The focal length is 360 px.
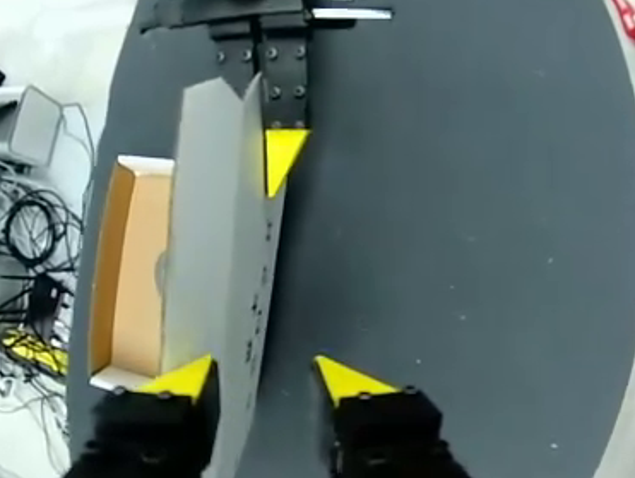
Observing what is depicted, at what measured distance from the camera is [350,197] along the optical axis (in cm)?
31.3

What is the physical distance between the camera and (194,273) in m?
0.116

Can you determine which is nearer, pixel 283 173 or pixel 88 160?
pixel 283 173

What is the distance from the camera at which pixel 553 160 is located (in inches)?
13.12

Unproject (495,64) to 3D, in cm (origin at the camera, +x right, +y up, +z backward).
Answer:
(20.8, 18.9, -33.4)

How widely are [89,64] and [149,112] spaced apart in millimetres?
1112

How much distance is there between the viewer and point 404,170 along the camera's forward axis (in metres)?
0.318

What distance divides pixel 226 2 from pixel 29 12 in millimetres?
1833

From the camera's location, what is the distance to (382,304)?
31.0 cm

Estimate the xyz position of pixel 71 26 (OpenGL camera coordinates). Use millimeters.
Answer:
(-993, 890, -1032)

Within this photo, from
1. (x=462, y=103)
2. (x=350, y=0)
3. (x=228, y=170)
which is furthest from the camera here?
(x=462, y=103)

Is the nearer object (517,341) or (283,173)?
(283,173)

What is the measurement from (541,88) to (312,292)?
35.3cm

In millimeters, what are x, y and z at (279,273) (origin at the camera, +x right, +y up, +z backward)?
(-32, -29, -305)

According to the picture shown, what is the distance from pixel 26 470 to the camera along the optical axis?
3.076ft

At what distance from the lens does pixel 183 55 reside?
308 mm

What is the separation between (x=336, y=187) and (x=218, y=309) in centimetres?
19.6

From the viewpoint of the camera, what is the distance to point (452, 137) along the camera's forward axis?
32.4cm

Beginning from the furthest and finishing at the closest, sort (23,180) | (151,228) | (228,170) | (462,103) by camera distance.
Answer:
(23,180) → (462,103) → (151,228) → (228,170)

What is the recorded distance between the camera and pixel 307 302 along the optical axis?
306 mm

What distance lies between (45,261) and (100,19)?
979 millimetres

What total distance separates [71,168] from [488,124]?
1119mm
